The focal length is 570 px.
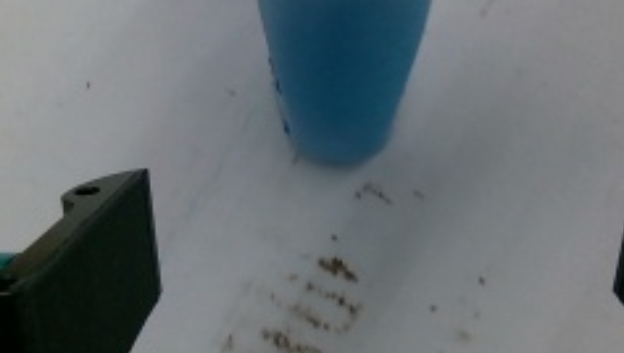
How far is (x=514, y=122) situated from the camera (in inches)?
9.19

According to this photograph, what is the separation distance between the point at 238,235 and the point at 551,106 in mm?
139

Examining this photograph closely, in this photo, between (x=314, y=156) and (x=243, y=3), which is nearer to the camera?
(x=314, y=156)

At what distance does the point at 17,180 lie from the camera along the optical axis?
236 millimetres

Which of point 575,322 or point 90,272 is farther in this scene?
point 575,322

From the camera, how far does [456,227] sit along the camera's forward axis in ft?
0.74

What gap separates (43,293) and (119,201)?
24 mm

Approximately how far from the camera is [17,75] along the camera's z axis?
247 mm

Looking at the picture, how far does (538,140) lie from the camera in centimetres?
23.1

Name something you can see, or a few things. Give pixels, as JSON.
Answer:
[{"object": "bottle", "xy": [346, 17]}]

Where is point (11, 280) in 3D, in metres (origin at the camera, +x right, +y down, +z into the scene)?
(-0.036, 0.013, 0.070)

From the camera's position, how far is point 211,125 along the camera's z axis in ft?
0.78

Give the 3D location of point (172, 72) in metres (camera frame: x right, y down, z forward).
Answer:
(-0.058, -0.044, 0.244)

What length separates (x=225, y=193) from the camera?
0.759ft

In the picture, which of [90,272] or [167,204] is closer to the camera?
[90,272]

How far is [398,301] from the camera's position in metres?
0.22

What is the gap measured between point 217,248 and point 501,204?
0.12 m

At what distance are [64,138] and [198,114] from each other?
56mm
